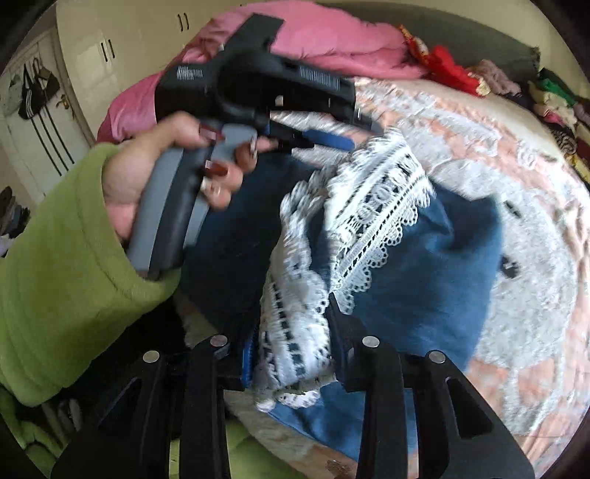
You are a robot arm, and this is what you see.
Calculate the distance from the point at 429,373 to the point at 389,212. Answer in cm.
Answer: About 9.6 centimetres
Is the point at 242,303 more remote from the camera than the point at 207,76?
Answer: Yes
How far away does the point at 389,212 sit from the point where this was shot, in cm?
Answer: About 12.8 centimetres
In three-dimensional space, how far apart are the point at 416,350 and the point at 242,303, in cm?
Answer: About 12.6 centimetres
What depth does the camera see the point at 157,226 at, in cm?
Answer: About 11.9 centimetres
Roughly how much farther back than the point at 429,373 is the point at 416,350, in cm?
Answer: About 5.5 centimetres
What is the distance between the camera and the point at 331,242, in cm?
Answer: About 11.0 centimetres
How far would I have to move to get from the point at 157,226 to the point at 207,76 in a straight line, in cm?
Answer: About 9.6 centimetres
